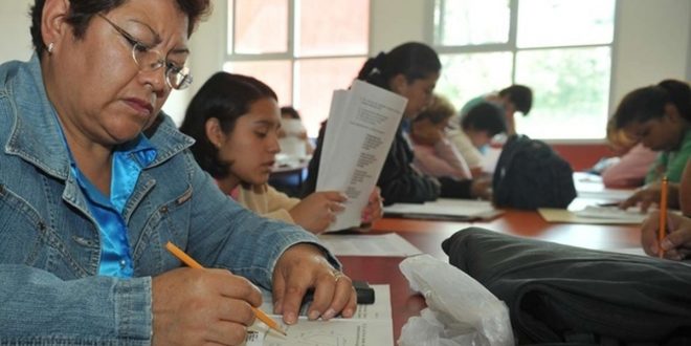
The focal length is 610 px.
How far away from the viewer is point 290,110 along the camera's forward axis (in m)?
5.07

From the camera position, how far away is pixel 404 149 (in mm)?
2307

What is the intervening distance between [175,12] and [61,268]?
0.39 metres

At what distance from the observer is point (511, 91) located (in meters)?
4.25

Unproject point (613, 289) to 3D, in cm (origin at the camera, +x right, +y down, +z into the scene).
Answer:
(25, 11, 57)

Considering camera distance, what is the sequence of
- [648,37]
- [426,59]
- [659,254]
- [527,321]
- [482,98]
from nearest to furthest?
1. [527,321]
2. [659,254]
3. [426,59]
4. [482,98]
5. [648,37]

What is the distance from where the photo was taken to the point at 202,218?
3.51ft

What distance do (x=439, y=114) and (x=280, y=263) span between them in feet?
8.37

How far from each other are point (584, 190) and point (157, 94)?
8.73 feet

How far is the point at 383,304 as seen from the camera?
862mm

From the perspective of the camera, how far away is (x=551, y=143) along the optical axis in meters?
6.10

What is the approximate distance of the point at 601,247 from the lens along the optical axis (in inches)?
54.9

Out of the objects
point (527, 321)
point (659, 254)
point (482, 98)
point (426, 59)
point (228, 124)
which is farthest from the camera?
point (482, 98)

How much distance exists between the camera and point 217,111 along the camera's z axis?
1583mm

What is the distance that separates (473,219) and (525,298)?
1249 millimetres

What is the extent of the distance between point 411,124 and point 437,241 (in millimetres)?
1948

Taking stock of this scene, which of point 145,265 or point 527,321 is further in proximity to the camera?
point 145,265

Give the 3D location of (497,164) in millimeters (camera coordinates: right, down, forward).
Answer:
(580, -34, 2305)

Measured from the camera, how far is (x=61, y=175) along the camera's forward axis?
80cm

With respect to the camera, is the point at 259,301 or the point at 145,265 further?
the point at 145,265

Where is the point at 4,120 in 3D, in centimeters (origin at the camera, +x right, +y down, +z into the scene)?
(-43, -7, 76)

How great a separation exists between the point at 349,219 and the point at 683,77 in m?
5.29

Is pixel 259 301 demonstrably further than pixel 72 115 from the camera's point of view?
No
